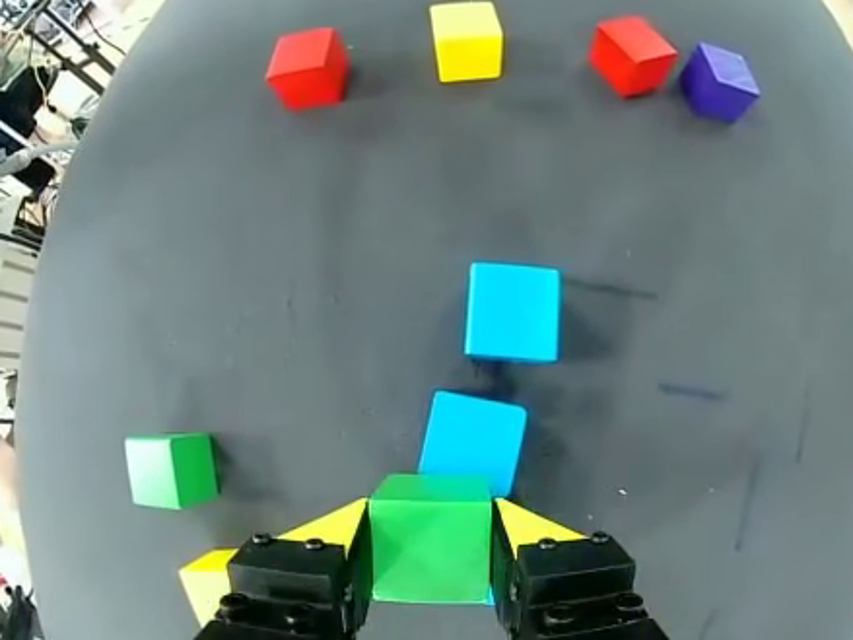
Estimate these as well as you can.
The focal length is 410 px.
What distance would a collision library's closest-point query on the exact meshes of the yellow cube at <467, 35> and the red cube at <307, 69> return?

2 inches

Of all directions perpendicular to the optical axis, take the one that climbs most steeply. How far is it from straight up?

79 degrees

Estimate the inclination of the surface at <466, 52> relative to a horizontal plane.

85 degrees

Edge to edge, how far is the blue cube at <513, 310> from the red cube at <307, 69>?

5 inches

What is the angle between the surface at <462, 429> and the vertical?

89 degrees

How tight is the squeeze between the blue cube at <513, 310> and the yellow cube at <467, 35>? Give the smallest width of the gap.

4 inches

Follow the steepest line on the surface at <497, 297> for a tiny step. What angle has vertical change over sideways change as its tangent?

0 degrees

